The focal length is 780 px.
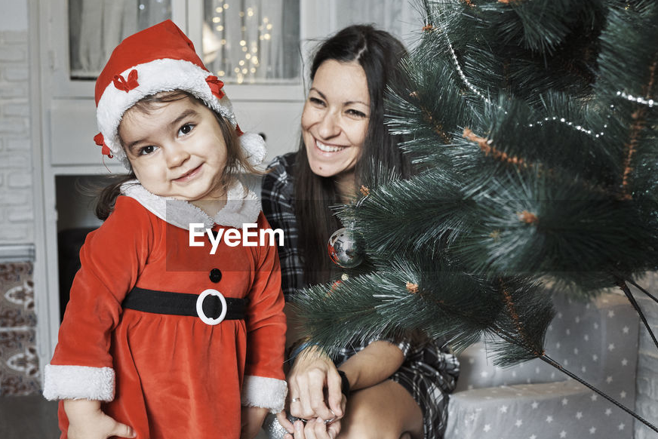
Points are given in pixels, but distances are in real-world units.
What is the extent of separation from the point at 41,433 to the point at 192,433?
1334 millimetres

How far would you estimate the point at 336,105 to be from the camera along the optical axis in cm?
163

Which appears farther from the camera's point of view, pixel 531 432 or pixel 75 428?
pixel 531 432

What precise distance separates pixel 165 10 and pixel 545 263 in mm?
2558

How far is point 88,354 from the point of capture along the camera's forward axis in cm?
103

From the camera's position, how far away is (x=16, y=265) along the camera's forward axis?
8.78 feet

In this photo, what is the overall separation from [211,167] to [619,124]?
0.60 m

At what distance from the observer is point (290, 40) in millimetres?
3139

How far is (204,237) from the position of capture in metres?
1.17

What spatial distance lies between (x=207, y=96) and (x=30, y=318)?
1843 millimetres

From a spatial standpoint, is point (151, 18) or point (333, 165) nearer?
point (333, 165)

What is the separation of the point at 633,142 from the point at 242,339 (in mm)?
658

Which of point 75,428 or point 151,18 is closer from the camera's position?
point 75,428

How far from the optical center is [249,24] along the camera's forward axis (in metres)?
3.08

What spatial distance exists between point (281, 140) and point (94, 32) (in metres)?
0.80

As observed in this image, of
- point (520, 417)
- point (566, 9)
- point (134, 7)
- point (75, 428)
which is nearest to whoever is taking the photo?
point (566, 9)

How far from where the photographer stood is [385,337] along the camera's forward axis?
1.60 metres

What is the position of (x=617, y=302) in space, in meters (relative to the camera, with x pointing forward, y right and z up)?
(1.68, 0.62, -0.18)

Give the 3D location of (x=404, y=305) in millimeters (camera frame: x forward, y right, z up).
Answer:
(924, 89, -101)

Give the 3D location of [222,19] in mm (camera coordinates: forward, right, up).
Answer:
(3047, -415, 778)

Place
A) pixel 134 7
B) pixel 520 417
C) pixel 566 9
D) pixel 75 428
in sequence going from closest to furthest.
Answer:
pixel 566 9 < pixel 75 428 < pixel 520 417 < pixel 134 7

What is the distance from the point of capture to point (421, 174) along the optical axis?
0.95 meters

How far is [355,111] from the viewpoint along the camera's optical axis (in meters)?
1.62
